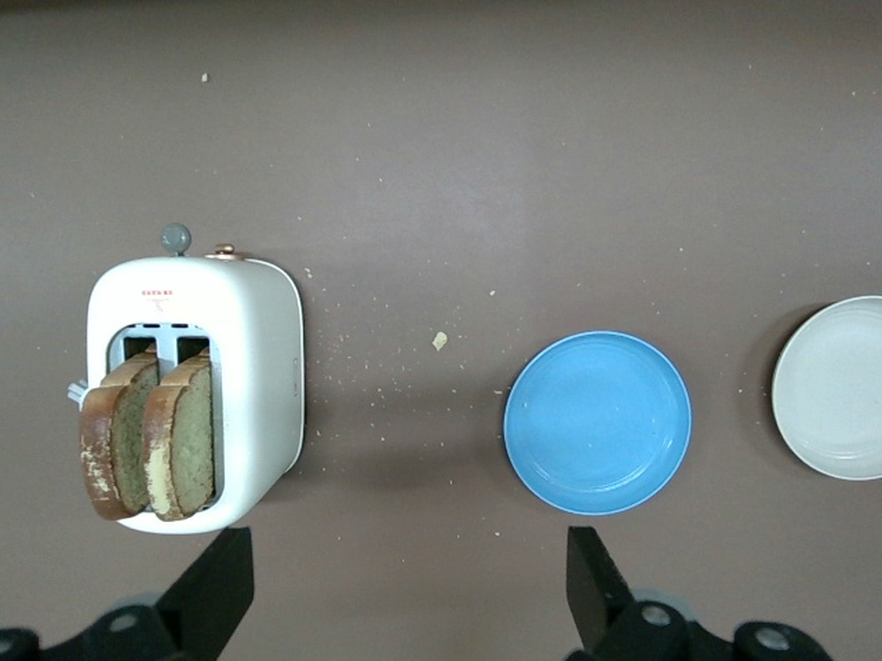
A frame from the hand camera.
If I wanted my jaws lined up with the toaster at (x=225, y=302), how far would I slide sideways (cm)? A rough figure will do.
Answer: Left by 16 cm.
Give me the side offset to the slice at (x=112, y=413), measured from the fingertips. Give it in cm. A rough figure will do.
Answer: Left by 21 cm.
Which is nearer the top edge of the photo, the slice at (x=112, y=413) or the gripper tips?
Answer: The slice at (x=112, y=413).
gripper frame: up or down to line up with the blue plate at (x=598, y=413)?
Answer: Down.
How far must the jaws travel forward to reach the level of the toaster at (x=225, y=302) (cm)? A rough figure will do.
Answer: 25 cm.
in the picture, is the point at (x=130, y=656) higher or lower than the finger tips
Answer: Lower.
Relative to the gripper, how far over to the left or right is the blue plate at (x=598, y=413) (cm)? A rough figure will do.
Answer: Right by 17 cm.
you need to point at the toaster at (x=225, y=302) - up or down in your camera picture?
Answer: Up.
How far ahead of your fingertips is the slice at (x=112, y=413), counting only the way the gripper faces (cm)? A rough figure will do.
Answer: 18 cm.
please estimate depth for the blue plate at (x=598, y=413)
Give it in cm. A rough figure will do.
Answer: 58 cm.
